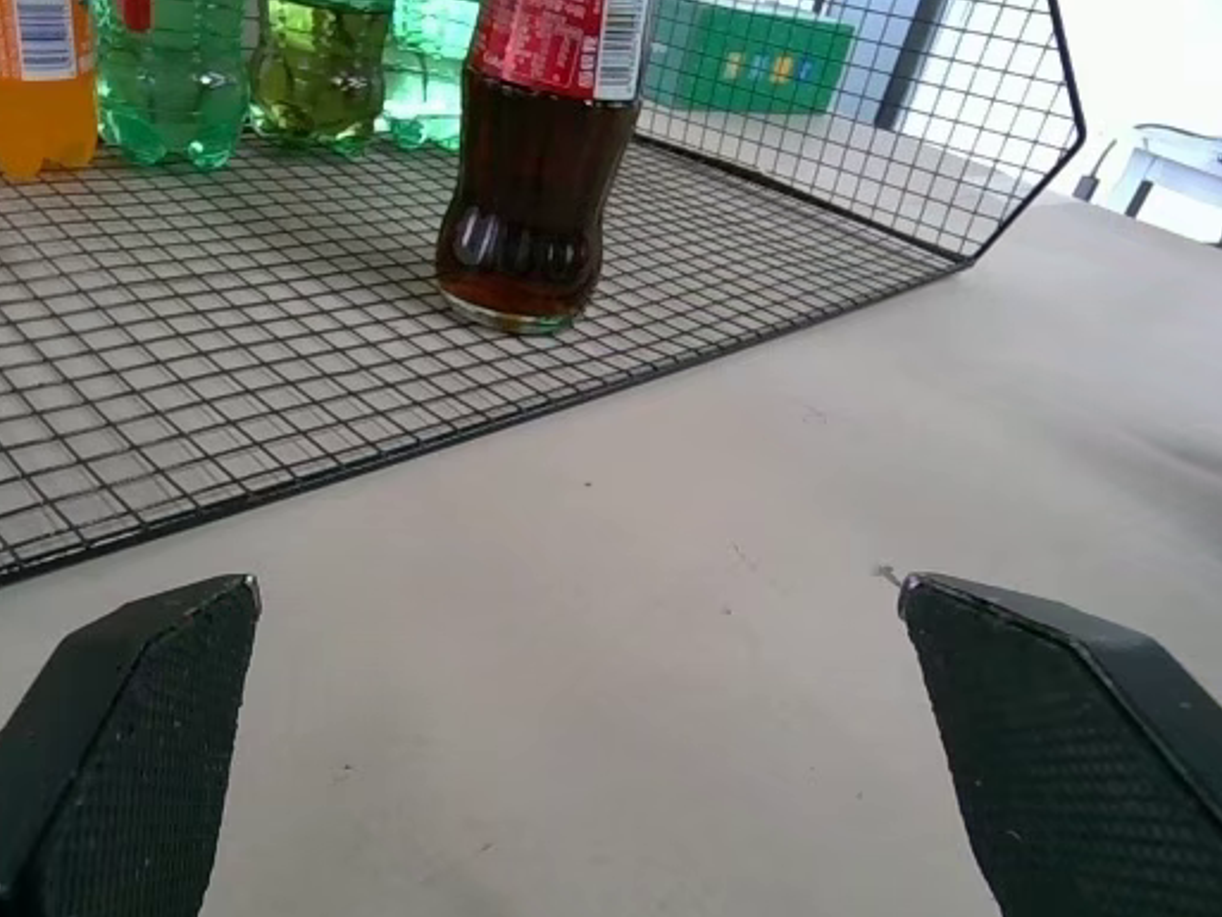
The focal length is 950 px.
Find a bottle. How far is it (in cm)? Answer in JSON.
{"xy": [558, 48], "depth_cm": 26.4}
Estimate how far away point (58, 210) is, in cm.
32.0
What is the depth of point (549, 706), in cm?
17.2
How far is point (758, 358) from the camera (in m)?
0.330
